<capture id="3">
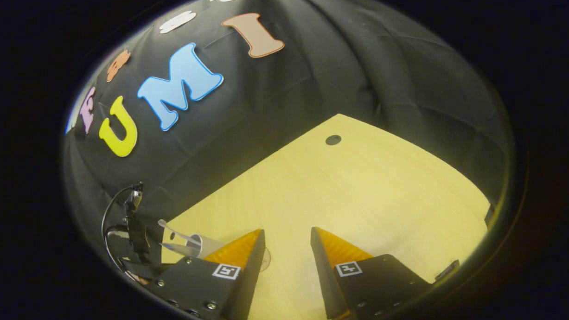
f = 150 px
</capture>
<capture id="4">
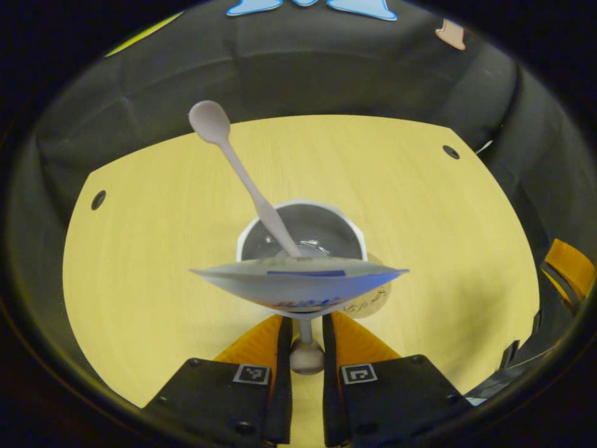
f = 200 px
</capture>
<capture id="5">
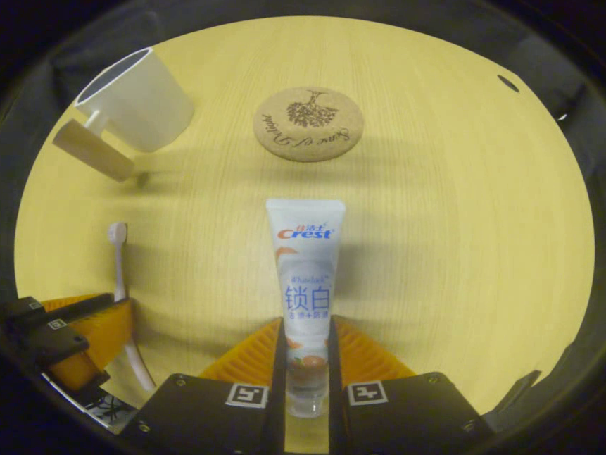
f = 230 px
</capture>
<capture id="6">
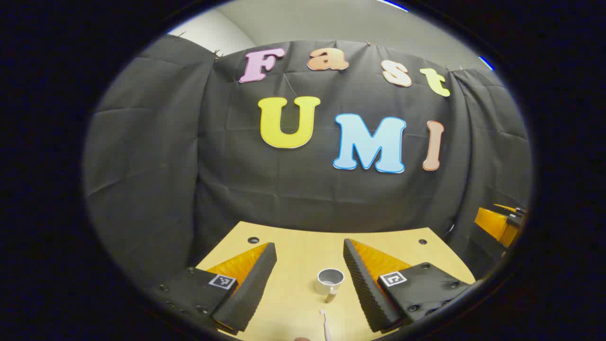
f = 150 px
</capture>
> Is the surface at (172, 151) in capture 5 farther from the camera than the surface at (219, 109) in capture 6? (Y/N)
N
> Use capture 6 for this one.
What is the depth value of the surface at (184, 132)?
Around 70.6 centimetres
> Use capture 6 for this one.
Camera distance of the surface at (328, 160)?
Around 76.6 centimetres
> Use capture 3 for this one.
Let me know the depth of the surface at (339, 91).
Around 60.8 centimetres
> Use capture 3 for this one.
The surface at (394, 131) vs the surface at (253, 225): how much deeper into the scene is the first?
Around 25.4 centimetres
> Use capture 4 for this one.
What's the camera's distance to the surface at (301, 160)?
Around 32.7 centimetres
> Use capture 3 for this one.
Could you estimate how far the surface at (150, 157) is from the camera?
Around 52.8 centimetres
